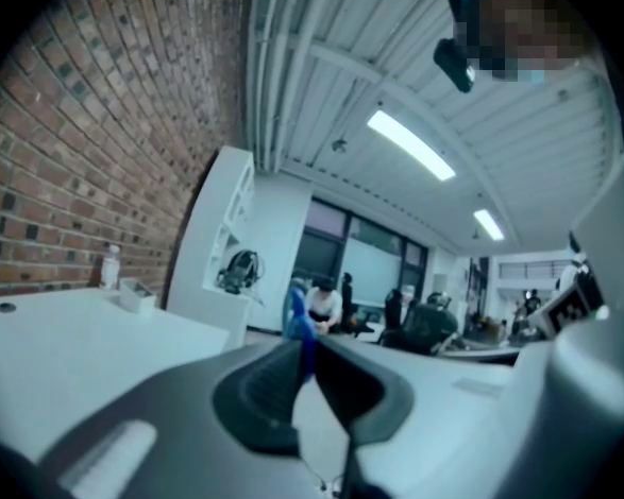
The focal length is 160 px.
<question>Distance of the blue handles @ (297, 310) from the lens? No need to be exact. Don't use digits.</question>
<answer>eleven centimetres</answer>
<question>Distance of the spot at pixel (341, 305) from the lens? No need to be exact. Don't use digits.</question>
<answer>two hundred one centimetres</answer>
<question>Distance of the spot at pixel (347, 124) from the lens? No need to be exact. Don't use digits.</question>
<answer>one hundred seventy-one centimetres</answer>
<question>Distance of the spot at pixel (383, 149) from the lens? No need to be exact. Don't use digits.</question>
<answer>one hundred ninety-six centimetres</answer>
<question>Distance of the spot at pixel (273, 328) from the lens? No need to be exact. Don't use digits.</question>
<answer>two hundred twenty-five centimetres</answer>
